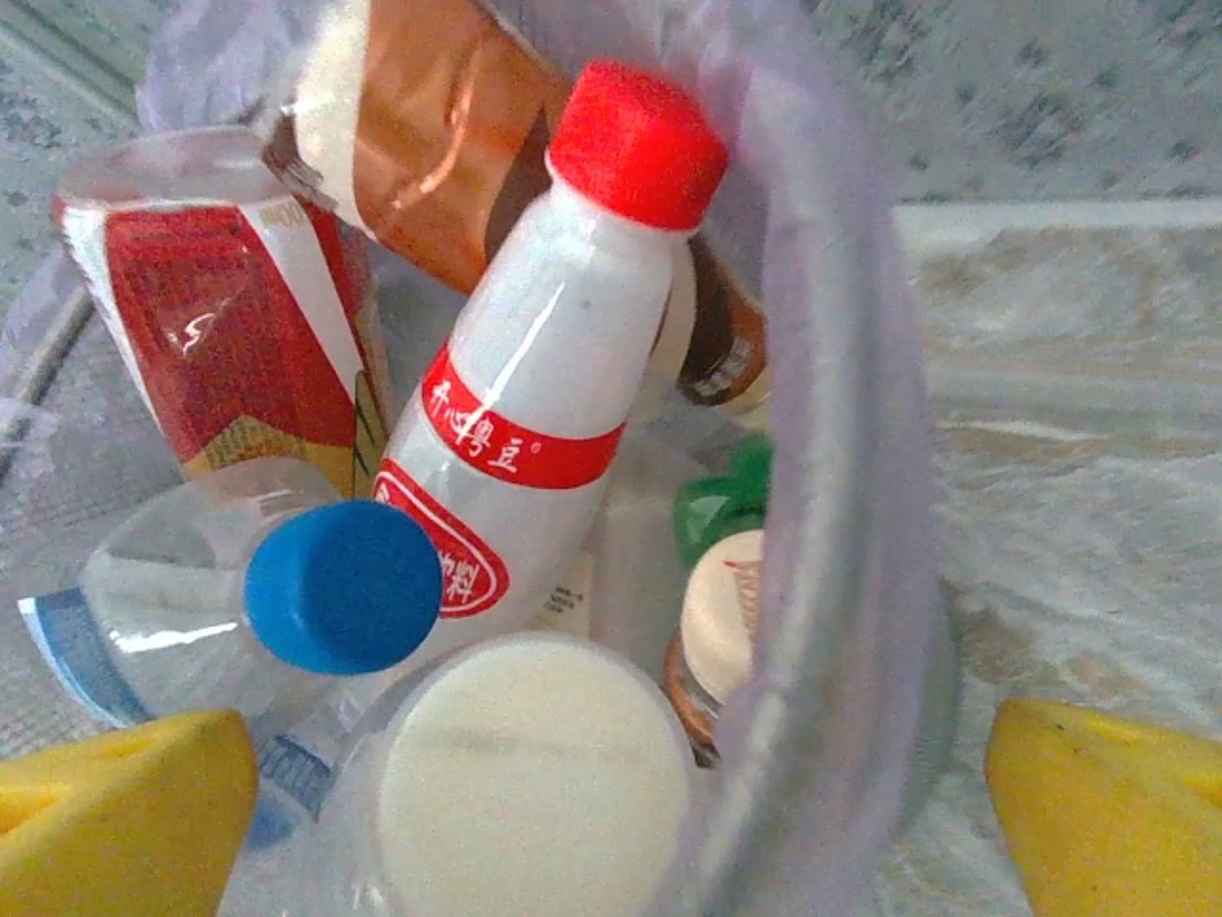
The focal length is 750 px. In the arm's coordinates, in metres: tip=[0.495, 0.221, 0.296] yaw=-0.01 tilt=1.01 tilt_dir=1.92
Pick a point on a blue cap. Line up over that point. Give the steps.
Blue cap: at (346, 577)
Spot straight below the gripper: (952, 804)
Error right in the picture: about -0.048 m
Error up in the picture: about 0.029 m
Picture right, in the arm's axes = (cos(yaw), sin(yaw)) = (cos(-0.01), sin(-0.01)) = (1.000, -0.010)
Picture up, in the arm's axes = (-sin(yaw), cos(yaw)) = (0.010, 1.000)
Move = error right * picture right + error up * picture up = -0.048 * (1.000, -0.010) + 0.029 * (0.010, 1.000) = (-0.048, 0.029) m
New position = tip + move = (0.495, 0.221) + (-0.048, 0.029) = (0.447, 0.250) m
Distance to move = sqrt((-0.048)^2 + 0.029^2) = 0.056 m
Lined up before the move (within 0.02 m)? 0.056 >= 0.02, so no
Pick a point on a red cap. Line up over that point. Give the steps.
Red cap: at (634, 144)
Spot straight below the gripper: (952, 804)
Error right in the picture: about 0.011 m, ignoring height (the point only appears left of the landing spot because of the viewpoint)
Error up in the picture: about 0.090 m
Picture right, in the arm's axes = (cos(yaw), sin(yaw)) = (cos(-0.01), sin(-0.01)) = (1.000, -0.010)
Picture up, in the arm's axes = (-sin(yaw), cos(yaw)) = (0.010, 1.000)
Move = error right * picture right + error up * picture up = 0.011 * (1.000, -0.010) + 0.090 * (0.010, 1.000) = (0.012, 0.090) m
New position = tip + move = (0.495, 0.221) + (0.012, 0.090) = (0.507, 0.311) m
Distance to move = sqrt(0.012^2 + 0.090^2) = 0.091 m
Lined up before the move (within 0.02 m)? 0.091 >= 0.02, so no
